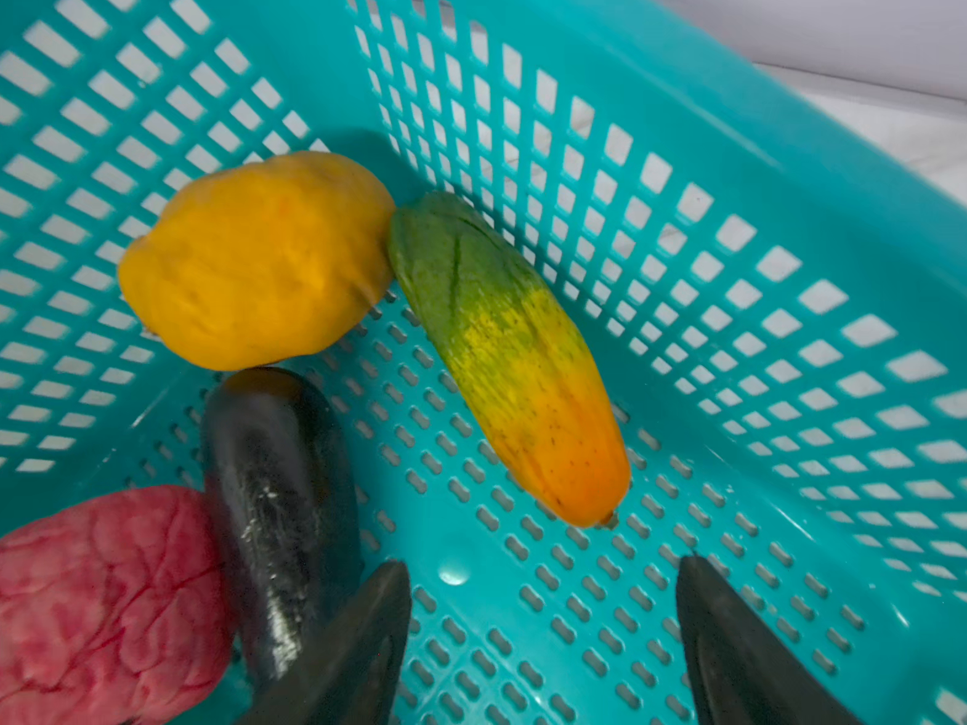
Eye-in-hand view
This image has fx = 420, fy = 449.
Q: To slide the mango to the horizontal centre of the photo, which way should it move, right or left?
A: right
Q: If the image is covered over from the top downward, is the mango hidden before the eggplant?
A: yes
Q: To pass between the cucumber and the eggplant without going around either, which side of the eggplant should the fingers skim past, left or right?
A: right
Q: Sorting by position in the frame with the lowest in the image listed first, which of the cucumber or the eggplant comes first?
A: the eggplant
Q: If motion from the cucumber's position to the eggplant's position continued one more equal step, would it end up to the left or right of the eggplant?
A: left
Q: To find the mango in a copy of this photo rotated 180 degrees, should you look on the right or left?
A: right
